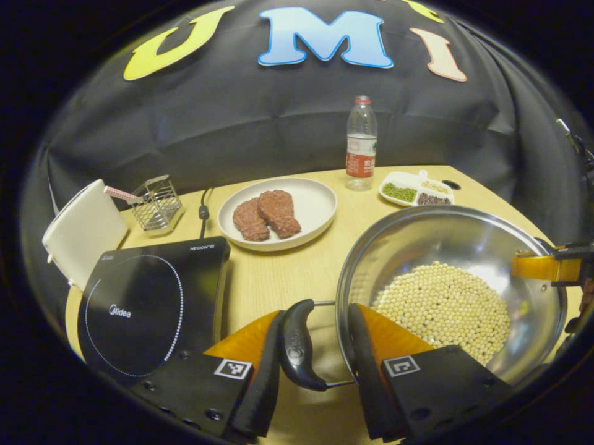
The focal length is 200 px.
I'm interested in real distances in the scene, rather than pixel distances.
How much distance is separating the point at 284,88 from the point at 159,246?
1.508 ft

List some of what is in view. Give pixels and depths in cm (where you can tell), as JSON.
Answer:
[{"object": "steel pot", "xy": [444, 241], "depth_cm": 20.5}, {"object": "wire basket", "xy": [156, 204]}, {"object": "white plate", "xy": [314, 210], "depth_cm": 35.5}, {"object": "white toaster", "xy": [82, 228]}, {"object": "water bottle", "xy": [359, 148]}, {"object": "black induction cooktop", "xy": [147, 303]}]

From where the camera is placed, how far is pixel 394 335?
0.284 ft

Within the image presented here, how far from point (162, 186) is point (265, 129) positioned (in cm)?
29.5

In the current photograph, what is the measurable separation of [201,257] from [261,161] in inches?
14.23

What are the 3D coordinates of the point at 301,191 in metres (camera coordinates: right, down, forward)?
(0.009, -0.074, 0.408)

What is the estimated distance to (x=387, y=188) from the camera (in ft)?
1.236

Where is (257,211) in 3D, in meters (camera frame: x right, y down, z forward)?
(-0.072, -0.023, 0.358)

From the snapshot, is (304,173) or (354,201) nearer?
(354,201)

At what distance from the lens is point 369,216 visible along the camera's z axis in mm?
336

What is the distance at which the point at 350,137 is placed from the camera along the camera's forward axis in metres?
0.349

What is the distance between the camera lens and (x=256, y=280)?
25.2 centimetres

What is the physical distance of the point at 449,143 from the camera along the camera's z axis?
453mm

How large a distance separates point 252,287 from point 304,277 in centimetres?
7.1

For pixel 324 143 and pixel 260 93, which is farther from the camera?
pixel 324 143

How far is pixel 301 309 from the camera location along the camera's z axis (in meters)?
0.128

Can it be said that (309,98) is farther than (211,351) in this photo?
Yes

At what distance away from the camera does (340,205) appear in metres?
0.374
